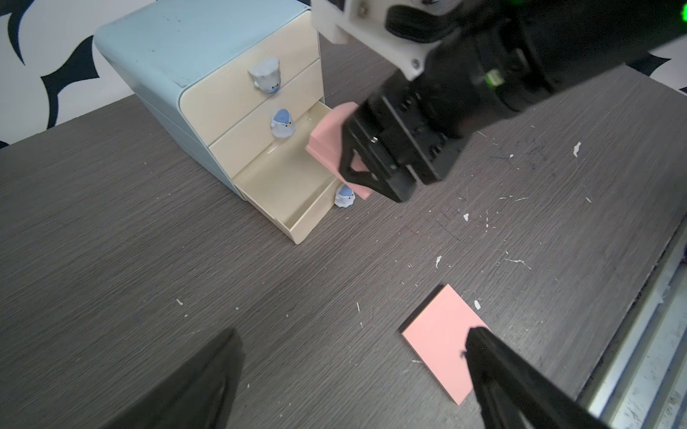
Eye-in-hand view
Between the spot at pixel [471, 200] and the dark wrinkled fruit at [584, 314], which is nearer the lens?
I don't see a dark wrinkled fruit.
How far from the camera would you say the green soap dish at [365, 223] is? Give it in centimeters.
I don't see any green soap dish in this image.
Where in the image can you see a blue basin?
I can't answer that: there isn't a blue basin in the photo.
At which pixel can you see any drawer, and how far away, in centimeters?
[178, 48], 20.9 centimeters
